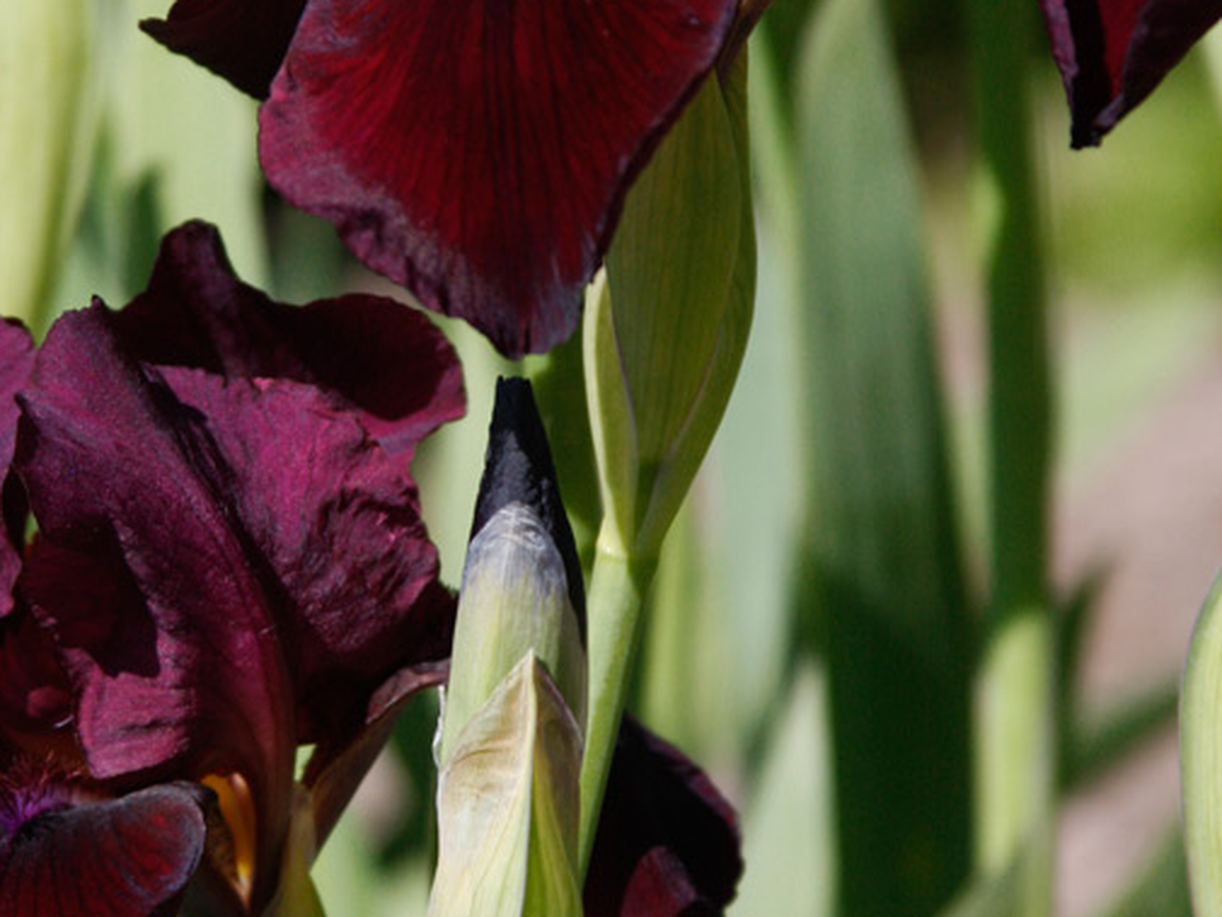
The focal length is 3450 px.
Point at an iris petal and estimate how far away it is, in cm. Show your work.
Pixel: (153, 567)
Endpoints: (66, 315), (274, 838)
Apparent size = sqrt((274 - 66)**2 + (838 - 315)**2) = 563 px
True size ~ 4.9 cm
Distance from the camera = focal length * true size / apparent size = 3450 * 4.9 / 563 = 30.0 cm
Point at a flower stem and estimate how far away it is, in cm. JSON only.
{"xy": [1012, 613], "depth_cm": 41.9}
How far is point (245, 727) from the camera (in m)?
0.305
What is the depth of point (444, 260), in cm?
26.2
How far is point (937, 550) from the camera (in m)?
0.473
